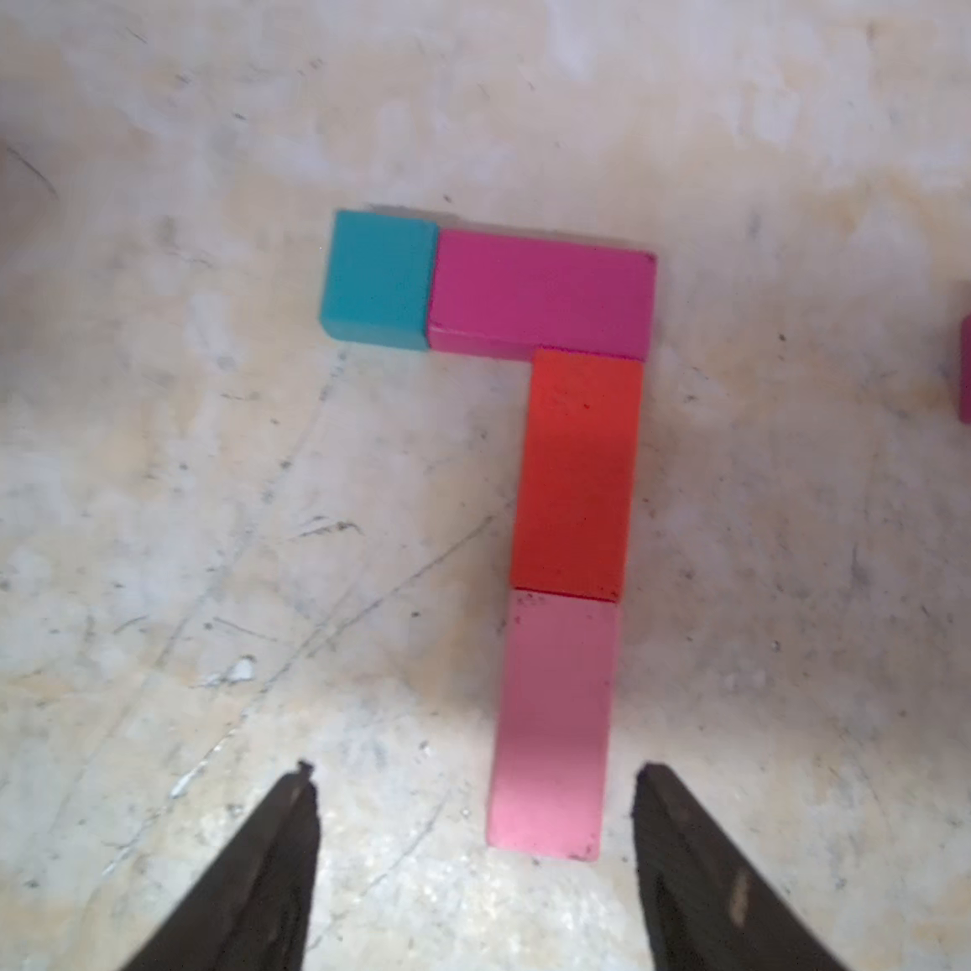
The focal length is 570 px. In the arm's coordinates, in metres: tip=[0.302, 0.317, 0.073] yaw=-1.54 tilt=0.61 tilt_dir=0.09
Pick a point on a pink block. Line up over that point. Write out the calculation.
Pink block: pixel (544, 812)
Where the gripper would land: (477, 726)
Error right in the image ≈ 0.018 m
Error up in the image ≈ -0.016 m
Image right, in the arm's axes = (cos(yaw), sin(yaw)) = (cos(-1.54), sin(-1.54)) = (0.031, -1.000)
Image up, in the arm's axes = (-sin(yaw), cos(yaw)) = (1.000, 0.031)
Move = error right · image right + error up · image up = 0.018 · (0.031, -1.000) + (-0.016) · (1.000, 0.031) = (-0.015, -0.018) m
Goal = tip + move = (0.302, 0.317) + (-0.015, -0.018) = (0.287, 0.299) m
Distance to move = √((-0.015)² + (-0.018)²) = 0.023 m
Lined up to begin with (within 0.02 m)? 0.023 ≥ 0.02, so no
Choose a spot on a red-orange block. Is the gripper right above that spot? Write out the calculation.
Red-orange block: pixel (572, 522)
Where the gripper would land: (477, 726)
Error right in the image ≈ 0.025 m
Error up in the image ≈ 0.052 m
Image right, in the arm's axes = (cos(yaw), sin(yaw)) = (cos(-1.54), sin(-1.54)) = (0.031, -1.000)
Image up, in the arm's axes = (-sin(yaw), cos(yaw)) = (1.000, 0.031)
Move = error right · image right + error up · image up = 0.025 · (0.031, -1.000) + 0.052 · (1.000, 0.031) = (0.053, -0.023) m
Goal = tip + move = (0.302, 0.317) + (0.053, -0.023) = (0.355, 0.294) m
Distance to move = √(0.053² + (-0.023)²) = 0.058 m
Lined up (within 0.02 m)? 0.058 ≥ 0.02, so no
